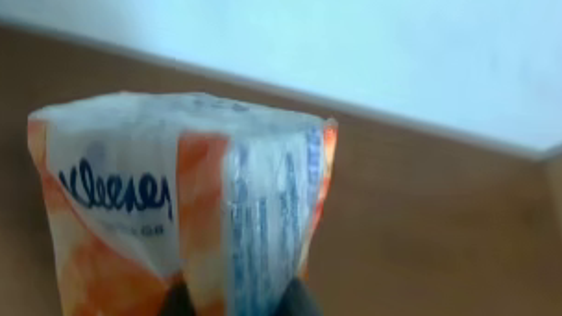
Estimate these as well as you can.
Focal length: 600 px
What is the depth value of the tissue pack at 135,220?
3.5 inches
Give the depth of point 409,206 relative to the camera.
25.7 inches
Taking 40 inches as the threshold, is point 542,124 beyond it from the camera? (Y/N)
N
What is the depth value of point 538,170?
32.8 inches
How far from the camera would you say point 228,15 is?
18.6 inches
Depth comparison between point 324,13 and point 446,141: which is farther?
point 446,141
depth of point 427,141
28.1 inches
